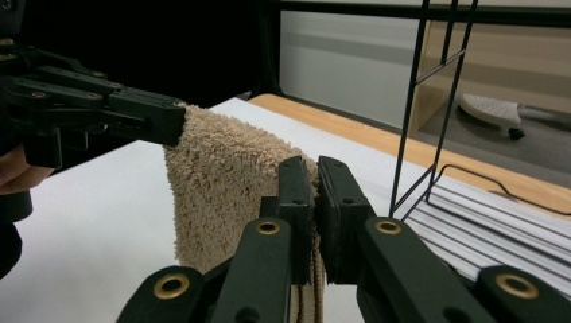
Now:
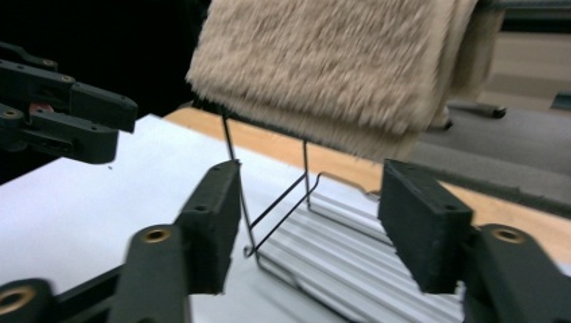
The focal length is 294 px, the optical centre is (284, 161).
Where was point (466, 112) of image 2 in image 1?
[539, 123]
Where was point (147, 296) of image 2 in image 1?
on the gripper
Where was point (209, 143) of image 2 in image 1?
[302, 128]
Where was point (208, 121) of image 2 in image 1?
[292, 108]
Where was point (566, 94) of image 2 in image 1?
out of view
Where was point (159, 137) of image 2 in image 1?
[250, 119]
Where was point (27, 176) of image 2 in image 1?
[132, 146]
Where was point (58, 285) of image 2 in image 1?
hidden
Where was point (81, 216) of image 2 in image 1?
hidden
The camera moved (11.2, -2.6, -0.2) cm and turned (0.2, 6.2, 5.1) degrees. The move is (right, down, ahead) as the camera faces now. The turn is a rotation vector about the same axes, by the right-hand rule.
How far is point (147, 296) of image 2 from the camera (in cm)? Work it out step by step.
In image 1: it moves with the camera, so can't triangulate
Estimated depth ≈ 5.0 cm
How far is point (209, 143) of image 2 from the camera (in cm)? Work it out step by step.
In image 1: (302, 128)
Lens distortion: small
Corrected for the turn = (302, 128) rotated by (-0.2, -6.2, -5.1) degrees = (267, 129)
Shift in x = 267 − 209 = 58 px
Pixels from centre = 267 − 284 = -17 px
Depth = (focal length × move right − pixels from centre × move ahead) ÷ shift = (294 × 11.2 − (-17) × (-0.2)) ÷ 58 = (3292.8 − 3.4) ÷ 58 = 3289.4 ÷ 58 = 56.7 cm
